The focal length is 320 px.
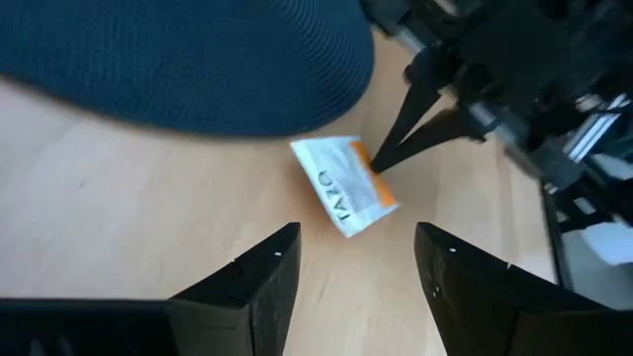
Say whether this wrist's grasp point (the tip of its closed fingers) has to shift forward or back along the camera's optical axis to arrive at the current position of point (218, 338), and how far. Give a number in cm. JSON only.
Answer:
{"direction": "back", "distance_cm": 5.4}

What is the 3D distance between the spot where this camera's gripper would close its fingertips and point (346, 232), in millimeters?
84

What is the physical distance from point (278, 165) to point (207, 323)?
15.7cm

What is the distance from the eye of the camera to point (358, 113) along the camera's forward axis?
0.276m

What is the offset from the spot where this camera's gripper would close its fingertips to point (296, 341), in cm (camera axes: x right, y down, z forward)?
(-2.2, 6.2, 5.3)

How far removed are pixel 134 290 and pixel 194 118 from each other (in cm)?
9.6

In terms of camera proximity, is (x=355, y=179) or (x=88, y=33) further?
(x=355, y=179)

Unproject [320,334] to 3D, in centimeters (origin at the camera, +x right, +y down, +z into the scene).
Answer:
(0.1, 8.2, 17.1)

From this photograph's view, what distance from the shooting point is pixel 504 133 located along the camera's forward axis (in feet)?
0.697

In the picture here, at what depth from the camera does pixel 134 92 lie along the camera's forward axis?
0.553 feet

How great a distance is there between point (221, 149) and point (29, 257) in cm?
9.7

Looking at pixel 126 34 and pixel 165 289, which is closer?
pixel 165 289

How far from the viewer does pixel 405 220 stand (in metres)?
0.250

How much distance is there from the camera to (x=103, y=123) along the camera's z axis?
0.155 meters

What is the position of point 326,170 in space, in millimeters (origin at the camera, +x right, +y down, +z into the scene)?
(5, -7, 206)

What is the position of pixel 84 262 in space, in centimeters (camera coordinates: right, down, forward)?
(-9.5, 3.3, 12.8)

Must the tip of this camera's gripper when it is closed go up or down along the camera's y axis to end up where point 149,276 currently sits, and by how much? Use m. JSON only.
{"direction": "down", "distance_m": 0.022}

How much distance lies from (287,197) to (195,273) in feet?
0.230

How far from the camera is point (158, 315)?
0.038 metres

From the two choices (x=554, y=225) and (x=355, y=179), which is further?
(x=554, y=225)

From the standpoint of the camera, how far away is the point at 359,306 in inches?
7.58

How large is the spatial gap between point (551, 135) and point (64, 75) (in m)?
0.276

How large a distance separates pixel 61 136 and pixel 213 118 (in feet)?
0.240

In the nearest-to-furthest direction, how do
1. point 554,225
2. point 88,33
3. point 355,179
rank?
point 88,33 → point 355,179 → point 554,225

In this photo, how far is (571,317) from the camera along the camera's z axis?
48mm

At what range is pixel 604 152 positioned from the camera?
508 millimetres

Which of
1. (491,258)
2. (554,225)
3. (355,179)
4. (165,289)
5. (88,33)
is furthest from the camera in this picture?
(554,225)
